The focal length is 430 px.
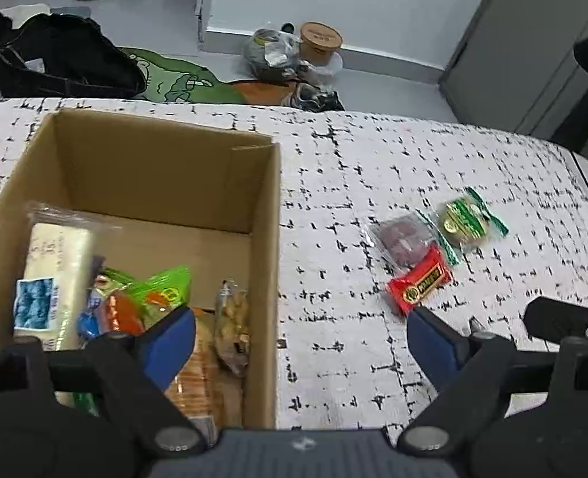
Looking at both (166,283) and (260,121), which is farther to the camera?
(260,121)

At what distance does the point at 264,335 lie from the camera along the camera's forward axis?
0.646 feet

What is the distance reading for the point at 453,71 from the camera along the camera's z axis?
1.479m

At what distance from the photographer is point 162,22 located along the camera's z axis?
1330mm

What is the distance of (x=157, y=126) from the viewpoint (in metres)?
0.252

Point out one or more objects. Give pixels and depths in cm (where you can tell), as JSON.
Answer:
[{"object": "open cardboard box", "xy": [263, 231]}, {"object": "black bag", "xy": [61, 59], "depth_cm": 79.8}, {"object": "round tub", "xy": [320, 42], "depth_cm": 119.3}, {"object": "green-wrapped round pastry", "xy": [465, 220], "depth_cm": 37.5}, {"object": "green packet", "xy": [156, 289], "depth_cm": 25.6}, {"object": "patterned bedspread", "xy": [422, 151], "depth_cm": 45.0}]

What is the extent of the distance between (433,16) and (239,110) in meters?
1.247

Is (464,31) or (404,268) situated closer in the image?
(404,268)

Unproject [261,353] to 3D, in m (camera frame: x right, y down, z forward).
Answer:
(-0.016, 0.055, 0.199)

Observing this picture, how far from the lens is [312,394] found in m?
0.273

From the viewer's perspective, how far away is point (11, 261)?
0.207 meters

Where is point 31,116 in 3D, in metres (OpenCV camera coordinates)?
(-0.257, -0.115, 0.345)

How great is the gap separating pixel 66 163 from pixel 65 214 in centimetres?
6.5

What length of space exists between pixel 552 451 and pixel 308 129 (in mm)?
398

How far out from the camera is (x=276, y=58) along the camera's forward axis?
3.818ft

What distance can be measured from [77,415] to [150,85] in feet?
3.965

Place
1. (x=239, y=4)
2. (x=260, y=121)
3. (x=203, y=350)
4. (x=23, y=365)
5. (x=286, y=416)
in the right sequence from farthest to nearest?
(x=239, y=4) → (x=260, y=121) → (x=286, y=416) → (x=203, y=350) → (x=23, y=365)

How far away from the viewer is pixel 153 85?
1116mm
